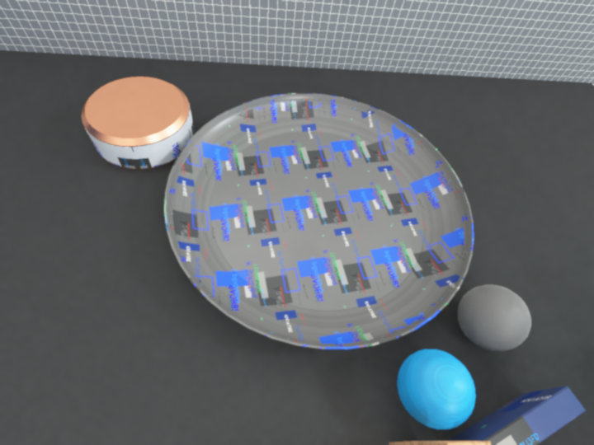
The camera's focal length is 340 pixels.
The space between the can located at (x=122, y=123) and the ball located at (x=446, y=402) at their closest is 9 in.
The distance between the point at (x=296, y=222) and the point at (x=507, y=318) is 6 in.
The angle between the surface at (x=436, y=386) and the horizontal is 23 degrees.
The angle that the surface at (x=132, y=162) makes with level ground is 90 degrees.
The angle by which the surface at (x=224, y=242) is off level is 0 degrees.
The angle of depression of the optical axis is 57 degrees.
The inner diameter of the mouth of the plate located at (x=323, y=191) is 9 in.
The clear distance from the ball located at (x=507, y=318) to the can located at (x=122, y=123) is 10 in.
